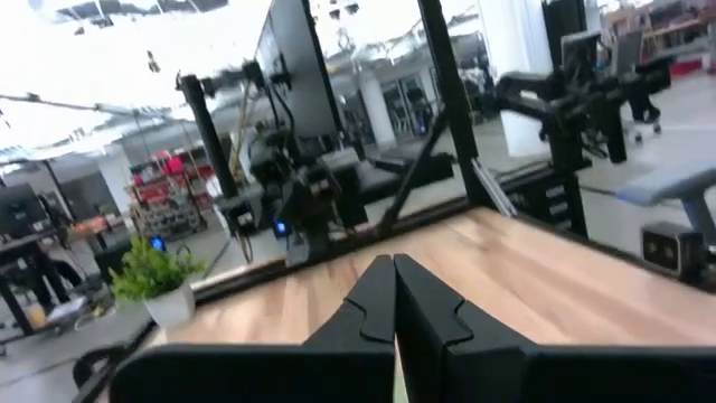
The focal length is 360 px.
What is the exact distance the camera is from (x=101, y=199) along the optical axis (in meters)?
4.757

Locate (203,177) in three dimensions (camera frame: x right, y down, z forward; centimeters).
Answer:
(-213.9, -37.3, 488.5)

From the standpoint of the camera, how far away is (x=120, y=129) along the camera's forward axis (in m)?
4.642

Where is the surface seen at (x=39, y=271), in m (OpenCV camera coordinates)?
(-3.554, 0.735, 3.960)

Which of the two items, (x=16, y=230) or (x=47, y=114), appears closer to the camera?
(x=16, y=230)

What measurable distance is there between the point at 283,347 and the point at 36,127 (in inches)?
239.04

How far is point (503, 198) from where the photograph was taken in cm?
72.7

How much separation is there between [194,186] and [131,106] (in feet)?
4.064

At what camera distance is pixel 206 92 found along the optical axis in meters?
1.105

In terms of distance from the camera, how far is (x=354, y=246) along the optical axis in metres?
0.782

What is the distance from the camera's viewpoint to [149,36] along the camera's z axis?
438.7 cm

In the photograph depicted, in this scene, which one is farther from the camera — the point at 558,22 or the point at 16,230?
the point at 16,230

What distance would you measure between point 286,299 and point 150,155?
16.299ft

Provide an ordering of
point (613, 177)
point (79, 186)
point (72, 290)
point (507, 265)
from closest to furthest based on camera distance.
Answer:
1. point (507, 265)
2. point (613, 177)
3. point (72, 290)
4. point (79, 186)

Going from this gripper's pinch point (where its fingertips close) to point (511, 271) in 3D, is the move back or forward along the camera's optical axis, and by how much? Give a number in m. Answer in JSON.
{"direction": "forward", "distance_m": 0.394}

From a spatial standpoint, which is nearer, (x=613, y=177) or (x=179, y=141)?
(x=613, y=177)

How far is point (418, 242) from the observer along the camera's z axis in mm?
721

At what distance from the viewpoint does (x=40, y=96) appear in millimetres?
4367

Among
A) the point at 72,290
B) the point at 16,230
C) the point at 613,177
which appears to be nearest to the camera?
the point at 613,177

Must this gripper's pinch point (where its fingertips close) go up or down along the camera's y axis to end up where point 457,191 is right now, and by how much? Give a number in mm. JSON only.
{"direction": "up", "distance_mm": 53}

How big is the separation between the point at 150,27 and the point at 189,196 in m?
2.127

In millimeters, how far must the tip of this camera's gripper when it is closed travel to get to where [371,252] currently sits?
638

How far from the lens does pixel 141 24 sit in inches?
170.74

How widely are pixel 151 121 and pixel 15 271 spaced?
7.234ft

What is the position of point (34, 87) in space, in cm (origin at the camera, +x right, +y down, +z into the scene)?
(-394.8, -141.3, 432.7)

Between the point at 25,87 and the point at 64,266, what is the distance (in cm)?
220.6

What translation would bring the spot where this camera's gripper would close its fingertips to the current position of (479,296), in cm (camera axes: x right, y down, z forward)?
(14.4, 10.0, 36.1)
